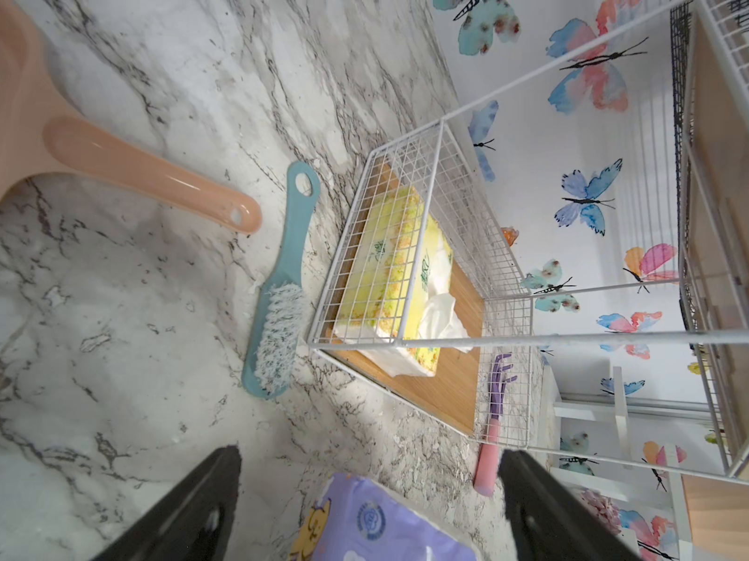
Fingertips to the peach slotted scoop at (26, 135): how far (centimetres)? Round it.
17
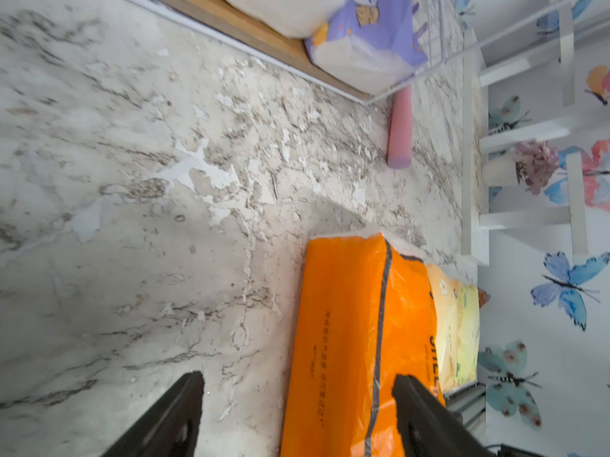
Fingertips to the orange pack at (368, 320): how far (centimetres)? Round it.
6
